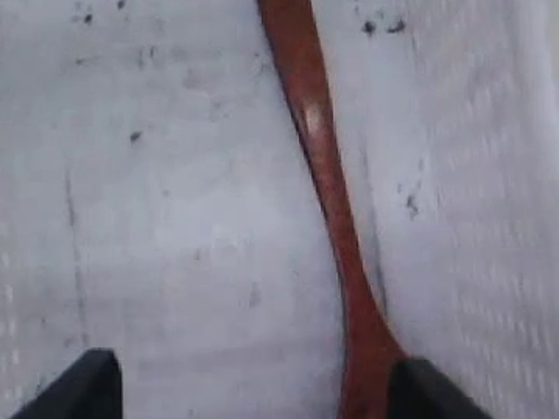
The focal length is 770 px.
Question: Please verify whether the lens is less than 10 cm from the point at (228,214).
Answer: No.

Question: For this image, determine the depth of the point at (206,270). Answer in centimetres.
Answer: About 24.1 cm from the camera.

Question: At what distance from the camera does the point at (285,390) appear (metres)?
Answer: The depth is 0.238 m.

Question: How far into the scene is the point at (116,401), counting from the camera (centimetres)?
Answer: The point at (116,401) sits about 11.2 cm away.

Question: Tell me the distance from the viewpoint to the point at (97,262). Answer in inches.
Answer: I'd estimate 9.5 in.

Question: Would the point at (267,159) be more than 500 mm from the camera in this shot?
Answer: No.

